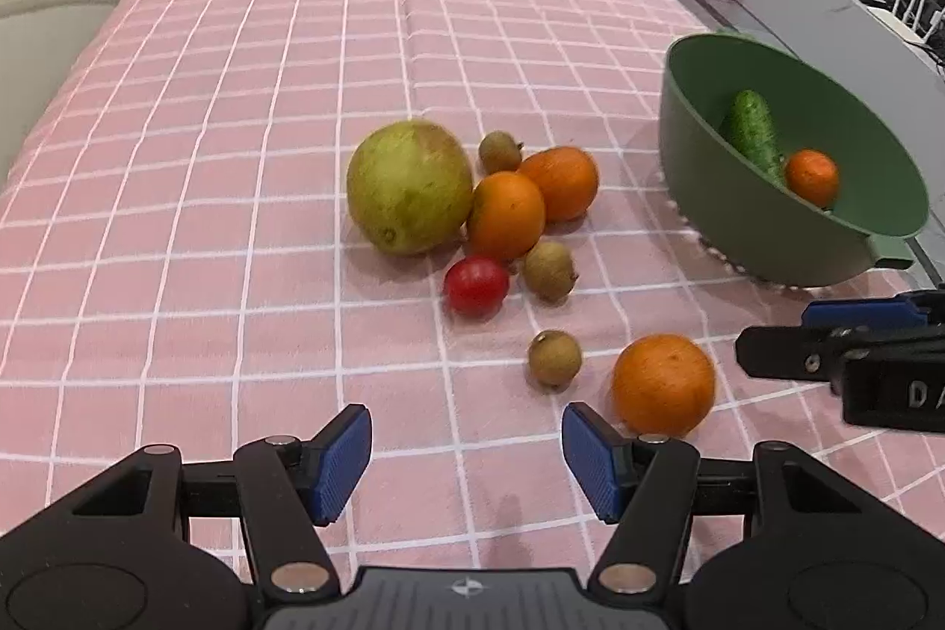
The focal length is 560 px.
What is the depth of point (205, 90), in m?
0.36
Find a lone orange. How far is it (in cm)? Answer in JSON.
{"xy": [664, 385], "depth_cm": 21.5}
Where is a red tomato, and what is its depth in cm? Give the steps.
Position in the image: (476, 287)
Endpoints: (461, 317), (489, 258)
Size in the image = √((489 - 461)² + (317 - 258)²) = 65 px
Real size ≈ 3.0 cm
Distance from the camera = focal length · real size / size in the image = 560 · 3.0 / 65 = 25.8 cm
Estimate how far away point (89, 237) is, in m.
0.27
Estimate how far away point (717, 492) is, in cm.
8.9
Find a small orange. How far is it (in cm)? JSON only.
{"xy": [811, 175], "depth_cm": 33.2}
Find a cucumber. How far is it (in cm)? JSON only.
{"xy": [748, 134], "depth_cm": 33.3}
